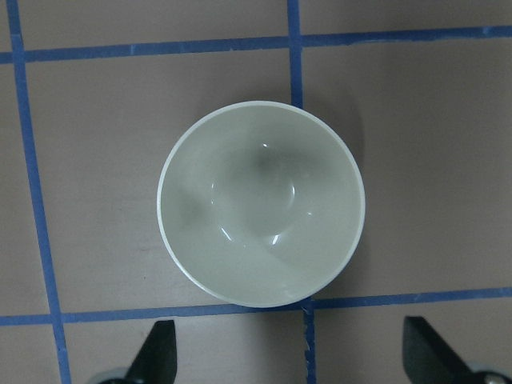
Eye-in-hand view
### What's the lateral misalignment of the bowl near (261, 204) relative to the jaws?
11 mm left

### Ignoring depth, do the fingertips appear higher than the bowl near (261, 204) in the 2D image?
no

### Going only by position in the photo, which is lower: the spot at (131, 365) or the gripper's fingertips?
the spot at (131, 365)

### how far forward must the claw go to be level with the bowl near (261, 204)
183 mm

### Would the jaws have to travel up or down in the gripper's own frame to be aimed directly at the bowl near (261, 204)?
up

